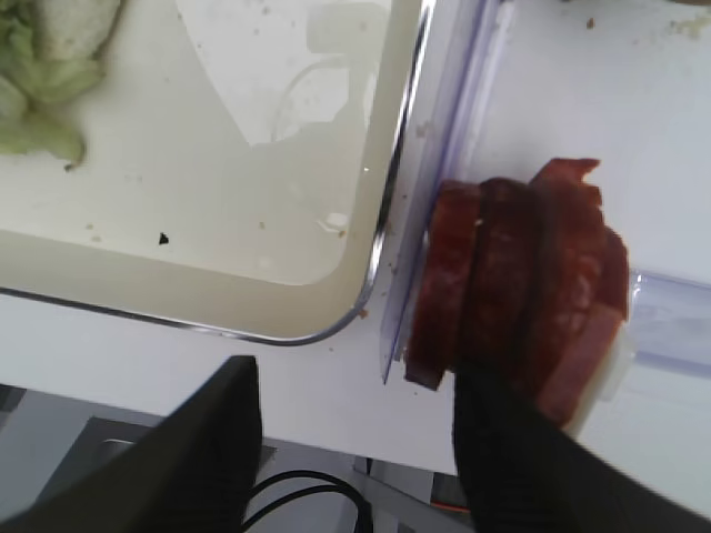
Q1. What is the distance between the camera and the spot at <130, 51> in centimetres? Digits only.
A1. 17.1

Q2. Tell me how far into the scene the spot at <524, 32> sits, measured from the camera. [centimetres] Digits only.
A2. 16.5

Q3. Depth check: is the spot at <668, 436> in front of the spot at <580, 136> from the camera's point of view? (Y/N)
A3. N

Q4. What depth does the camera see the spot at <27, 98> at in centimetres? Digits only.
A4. 16.0

